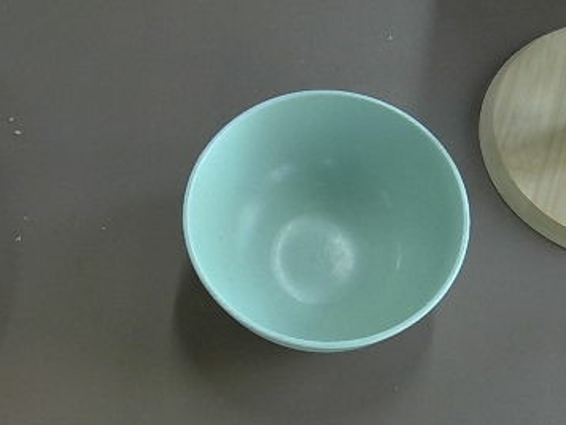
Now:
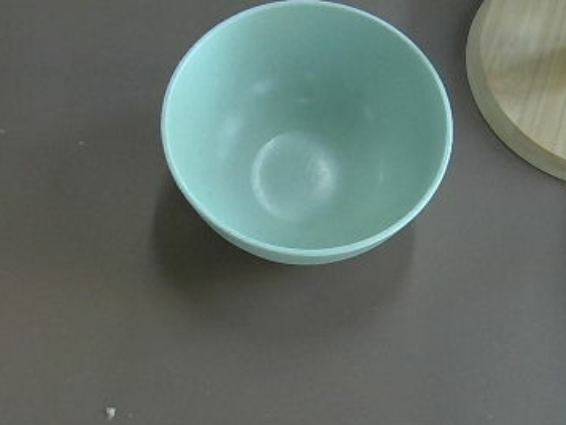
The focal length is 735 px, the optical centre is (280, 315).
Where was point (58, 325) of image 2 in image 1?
[84, 412]
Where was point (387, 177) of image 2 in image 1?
[405, 259]
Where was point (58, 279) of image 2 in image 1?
[83, 365]
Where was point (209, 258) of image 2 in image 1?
[231, 341]
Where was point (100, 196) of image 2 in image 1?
[123, 281]
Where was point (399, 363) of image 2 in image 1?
out of view
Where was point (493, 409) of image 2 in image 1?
out of view
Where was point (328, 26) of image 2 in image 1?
[344, 113]
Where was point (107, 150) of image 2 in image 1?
[129, 234]
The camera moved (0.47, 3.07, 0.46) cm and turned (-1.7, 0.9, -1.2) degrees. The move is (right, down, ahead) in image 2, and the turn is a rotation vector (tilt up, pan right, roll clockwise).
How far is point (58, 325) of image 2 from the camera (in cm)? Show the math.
Match in image 1: (84, 412)
Lens distortion: small
Corrected for the turn = (84, 412) rotated by (1.7, -0.9, 1.2) degrees = (71, 386)
Parallax in y = 386 - 325 = 61 px
Pixels from centre = 386 - 315 = 71 px
Depth = (focal length · move down - pixels from centre · move ahead) / parallax = (735 · 3.07 - 71 · 0.46) / 61 = (2256.45 - 32.66) / 61 = 2223.79 / 61 = 36.5 cm
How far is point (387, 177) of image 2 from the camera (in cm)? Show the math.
Match in image 1: (405, 259)
Lens distortion: small
Corrected for the turn = (405, 259) rotated by (1.7, -0.9, 1.2) degrees = (395, 240)
Parallax in y = 240 - 177 = 63 px
Pixels from centre = 240 - 315 = -75 px
Depth = (focal length · move down - pixels from centre · move ahead) / parallax = (735 · 3.07 - (-75) · 0.46) / 63 = (2256.45 - (-34.5)) / 63 = 2290.95 / 63 = 36.4 cm
